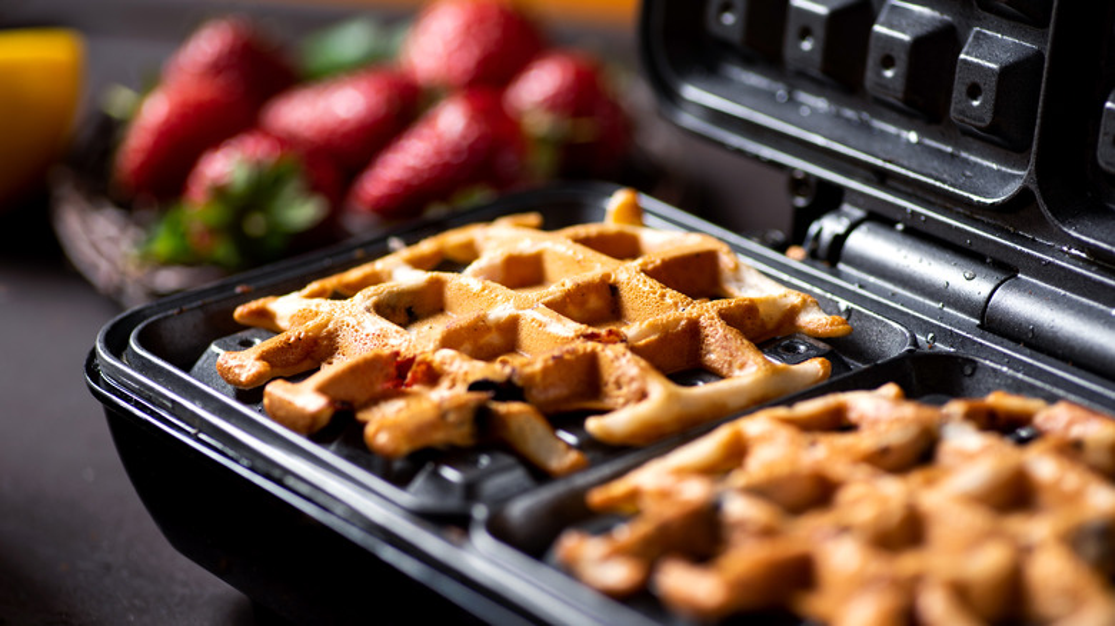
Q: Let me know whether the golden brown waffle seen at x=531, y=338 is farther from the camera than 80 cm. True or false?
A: False
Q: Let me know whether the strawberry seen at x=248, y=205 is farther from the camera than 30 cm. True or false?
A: True
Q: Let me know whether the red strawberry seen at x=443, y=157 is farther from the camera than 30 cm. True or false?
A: True
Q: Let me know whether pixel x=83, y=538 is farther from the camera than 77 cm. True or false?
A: False
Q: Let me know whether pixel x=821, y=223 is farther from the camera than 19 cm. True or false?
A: True
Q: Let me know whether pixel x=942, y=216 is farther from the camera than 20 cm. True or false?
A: True
